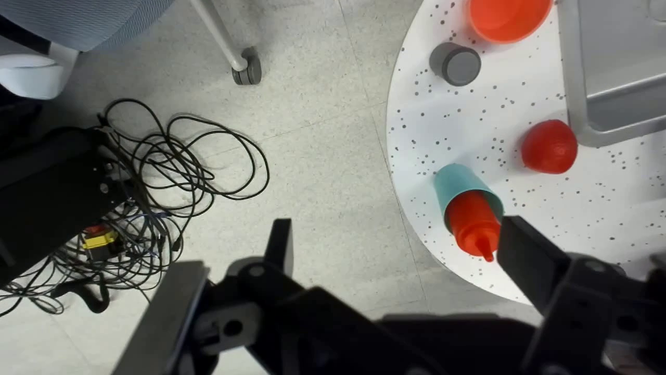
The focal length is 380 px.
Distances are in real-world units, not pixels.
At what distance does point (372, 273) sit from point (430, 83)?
32.92 inches

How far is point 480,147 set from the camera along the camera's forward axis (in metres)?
0.352

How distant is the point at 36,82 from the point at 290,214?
27.98 inches

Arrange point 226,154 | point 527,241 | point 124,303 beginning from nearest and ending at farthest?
point 527,241 → point 226,154 → point 124,303

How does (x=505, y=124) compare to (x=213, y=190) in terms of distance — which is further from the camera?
(x=213, y=190)

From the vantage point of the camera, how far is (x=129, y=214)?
1039mm

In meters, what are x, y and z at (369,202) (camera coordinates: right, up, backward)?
(0.099, -0.039, -1.001)

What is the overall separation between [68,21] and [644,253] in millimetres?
675

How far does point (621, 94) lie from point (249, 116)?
0.732m

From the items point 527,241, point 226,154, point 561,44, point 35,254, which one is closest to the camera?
point 527,241

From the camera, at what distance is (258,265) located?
116 millimetres

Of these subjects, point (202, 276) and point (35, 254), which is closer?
point (202, 276)

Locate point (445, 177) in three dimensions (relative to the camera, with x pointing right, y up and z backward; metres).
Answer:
(0.103, 0.009, -0.346)

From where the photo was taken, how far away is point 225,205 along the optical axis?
1.024 meters

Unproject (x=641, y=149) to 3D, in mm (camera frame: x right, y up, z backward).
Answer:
(278, 34, -344)

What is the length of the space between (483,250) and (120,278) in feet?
3.825

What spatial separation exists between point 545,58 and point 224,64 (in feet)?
2.370

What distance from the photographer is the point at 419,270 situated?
1.086 metres

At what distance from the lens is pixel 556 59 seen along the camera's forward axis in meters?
0.318

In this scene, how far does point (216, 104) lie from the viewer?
0.915 metres

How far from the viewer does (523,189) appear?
367 mm

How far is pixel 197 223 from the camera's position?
105.2 centimetres

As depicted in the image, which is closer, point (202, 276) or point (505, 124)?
point (202, 276)
